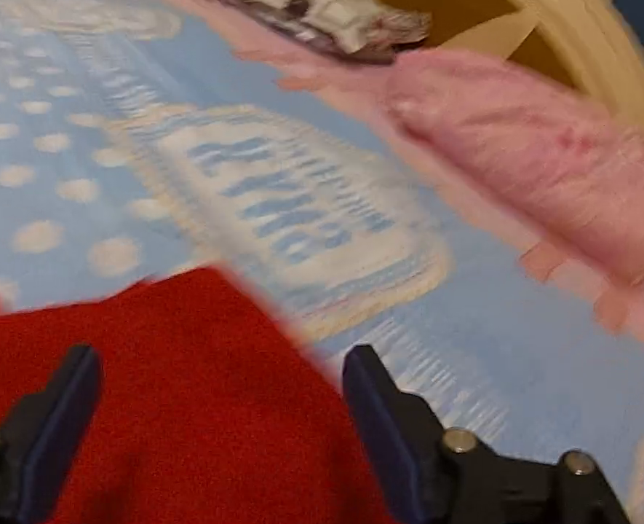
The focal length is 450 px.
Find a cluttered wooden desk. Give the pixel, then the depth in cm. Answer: not in view
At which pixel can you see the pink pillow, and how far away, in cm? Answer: [537, 157], 63 cm
